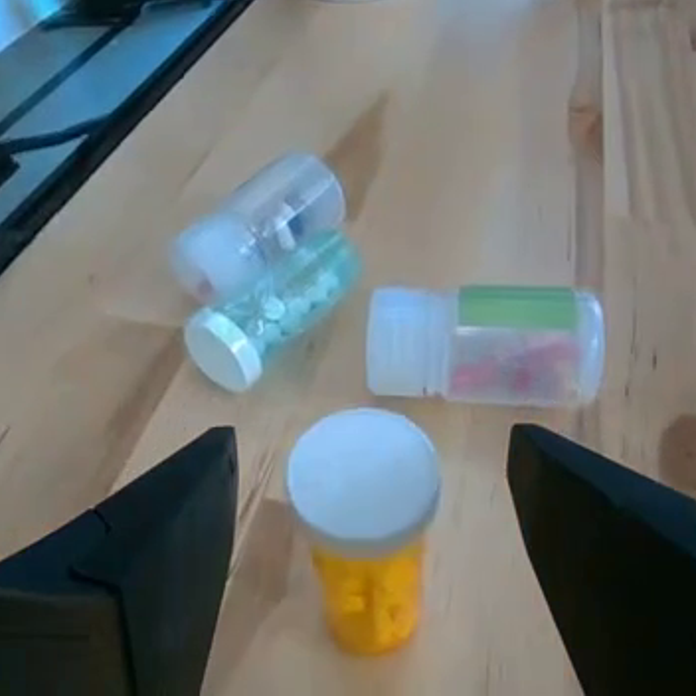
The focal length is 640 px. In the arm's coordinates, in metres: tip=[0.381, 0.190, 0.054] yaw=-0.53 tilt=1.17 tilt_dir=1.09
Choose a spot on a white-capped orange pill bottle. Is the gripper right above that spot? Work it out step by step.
White-capped orange pill bottle: pixel (364, 479)
Where the gripper would land: (387, 451)
Offset right in the image ≈ -0.004 m
Offset up in the image ≈ -0.006 m
Image right, in the arm's axes = (cos(yaw), sin(yaw)) = (cos(-0.53), sin(-0.53)) = (0.863, -0.506)
Image up, in the arm's axes = (-sin(yaw), cos(yaw)) = (0.506, 0.863)
Move = offset right * image right + offset up * image up = -0.004 * (0.863, -0.506) + (-0.006) * (0.506, 0.863) = (-0.006, -0.003) m
Target = tip + move = (0.381, 0.190) + (-0.006, -0.003) = (0.375, 0.187) m
Distance to move = sqrt((-0.006)^2 + (-0.003)^2) = 0.007 m
Lined up (within 0.02 m)? 0.007 < 0.02, so yes
